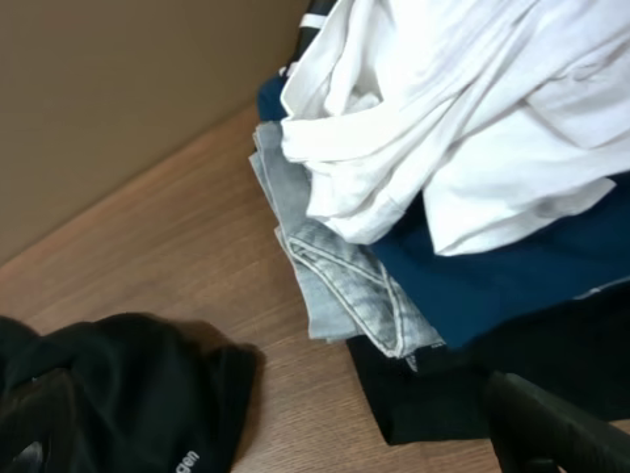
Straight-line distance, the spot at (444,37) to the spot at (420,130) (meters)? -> Around 0.04 m.
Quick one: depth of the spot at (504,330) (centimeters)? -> Roughly 24 cm.
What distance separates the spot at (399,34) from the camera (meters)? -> About 0.22 m from the camera.
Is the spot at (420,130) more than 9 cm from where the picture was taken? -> Yes
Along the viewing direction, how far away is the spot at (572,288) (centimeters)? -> Depth: 19 cm.
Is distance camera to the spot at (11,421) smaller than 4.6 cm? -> No
